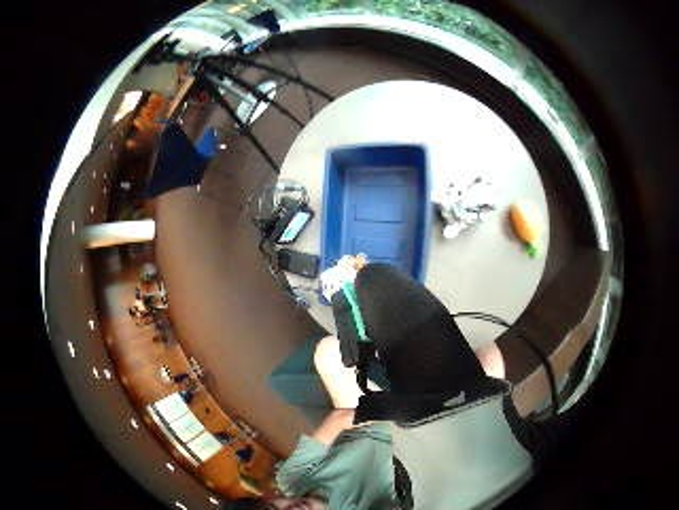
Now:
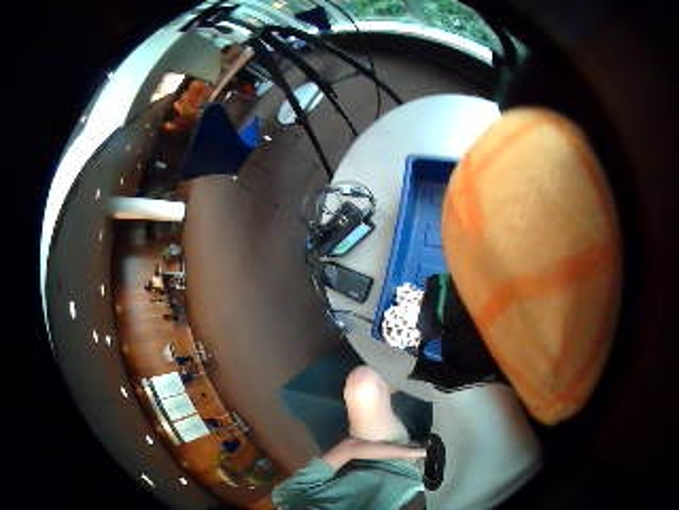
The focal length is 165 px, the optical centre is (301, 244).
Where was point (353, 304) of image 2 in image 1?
[307, 282]
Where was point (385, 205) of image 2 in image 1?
[319, 193]
